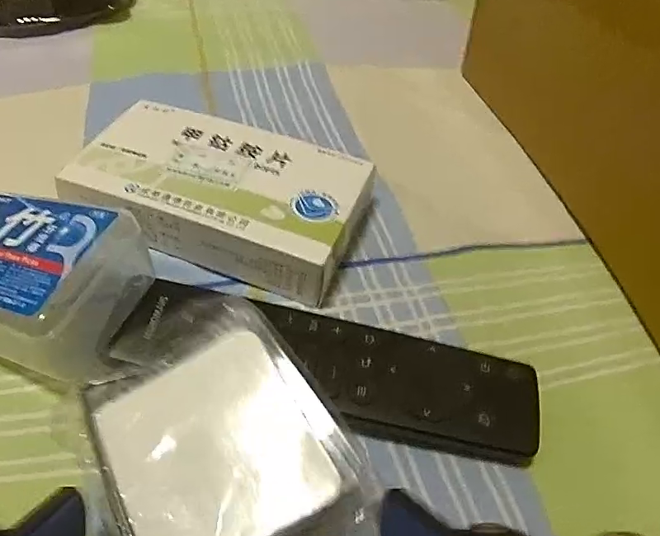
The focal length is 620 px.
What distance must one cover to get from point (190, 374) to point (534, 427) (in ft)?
0.381

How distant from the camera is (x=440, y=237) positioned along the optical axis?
27.5 cm

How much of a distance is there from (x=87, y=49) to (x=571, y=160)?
30.2 cm

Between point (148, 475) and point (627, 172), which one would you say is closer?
point (148, 475)

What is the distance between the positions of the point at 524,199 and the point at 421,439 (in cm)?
16.4

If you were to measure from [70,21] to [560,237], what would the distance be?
34.5 cm

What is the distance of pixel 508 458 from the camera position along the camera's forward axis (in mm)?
194

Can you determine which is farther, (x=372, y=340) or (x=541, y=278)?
(x=541, y=278)

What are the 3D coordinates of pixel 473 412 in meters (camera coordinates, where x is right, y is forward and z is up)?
(0.048, 0.196, -0.046)

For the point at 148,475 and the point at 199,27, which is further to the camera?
the point at 199,27

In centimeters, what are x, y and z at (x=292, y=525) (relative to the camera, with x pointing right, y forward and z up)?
(-0.8, 14.1, -6.3)

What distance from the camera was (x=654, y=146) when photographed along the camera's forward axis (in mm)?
236

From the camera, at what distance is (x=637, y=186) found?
25.2cm

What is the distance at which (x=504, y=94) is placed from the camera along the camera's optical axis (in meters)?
0.352

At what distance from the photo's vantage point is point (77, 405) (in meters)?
0.165

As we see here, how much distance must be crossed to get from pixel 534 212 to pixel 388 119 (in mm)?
97

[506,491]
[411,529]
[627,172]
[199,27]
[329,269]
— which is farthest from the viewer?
[199,27]

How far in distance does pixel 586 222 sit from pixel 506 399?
0.135 metres

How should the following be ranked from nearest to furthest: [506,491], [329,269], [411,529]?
1. [411,529]
2. [506,491]
3. [329,269]

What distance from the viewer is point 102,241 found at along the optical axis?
18.2 centimetres

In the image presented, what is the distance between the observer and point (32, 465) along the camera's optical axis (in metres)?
0.172

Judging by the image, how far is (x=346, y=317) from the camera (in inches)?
9.25

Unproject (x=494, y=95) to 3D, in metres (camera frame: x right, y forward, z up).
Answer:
(0.103, 0.363, 0.108)
